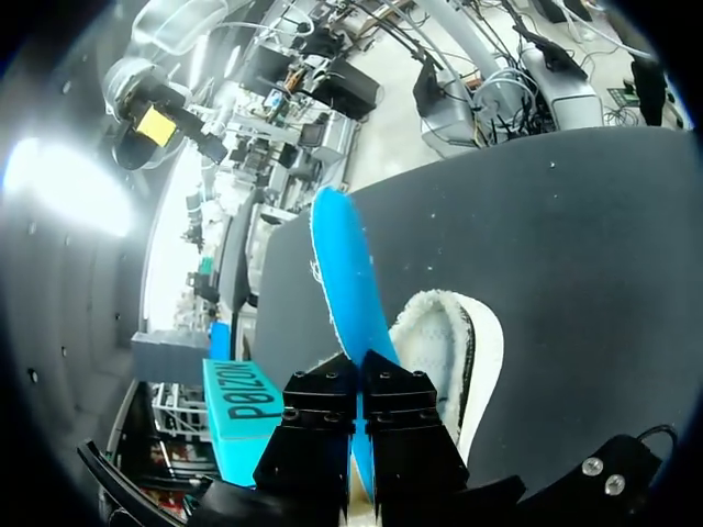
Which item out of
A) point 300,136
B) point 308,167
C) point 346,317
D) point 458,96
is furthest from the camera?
point 308,167

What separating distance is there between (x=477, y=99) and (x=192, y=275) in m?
5.249

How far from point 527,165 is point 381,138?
65.27 inches

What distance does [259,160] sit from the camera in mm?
3272

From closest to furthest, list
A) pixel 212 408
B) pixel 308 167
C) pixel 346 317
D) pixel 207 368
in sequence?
pixel 346 317 < pixel 212 408 < pixel 207 368 < pixel 308 167

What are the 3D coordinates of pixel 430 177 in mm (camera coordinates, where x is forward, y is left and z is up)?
(225, -77, 98)

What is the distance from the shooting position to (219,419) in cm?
24.6

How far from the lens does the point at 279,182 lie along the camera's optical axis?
290.3 centimetres

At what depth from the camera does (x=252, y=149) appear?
2.863 metres

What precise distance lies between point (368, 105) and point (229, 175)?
3.062 m

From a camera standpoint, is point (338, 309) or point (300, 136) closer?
point (338, 309)

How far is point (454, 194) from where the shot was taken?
0.649 feet

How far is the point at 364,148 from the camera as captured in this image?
170.1 centimetres

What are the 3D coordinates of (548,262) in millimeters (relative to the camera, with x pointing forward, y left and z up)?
(123, -135, 5)

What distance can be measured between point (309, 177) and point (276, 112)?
771 mm

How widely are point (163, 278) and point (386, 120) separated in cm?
489.6

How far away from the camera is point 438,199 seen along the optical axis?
21.1 centimetres

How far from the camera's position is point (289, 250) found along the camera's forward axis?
1.628ft

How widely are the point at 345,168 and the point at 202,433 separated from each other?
4.285 meters

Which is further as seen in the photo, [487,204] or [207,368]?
[207,368]

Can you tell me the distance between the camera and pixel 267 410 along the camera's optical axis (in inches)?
12.80

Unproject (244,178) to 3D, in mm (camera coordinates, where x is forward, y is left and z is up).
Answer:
(3391, 1930, 1555)
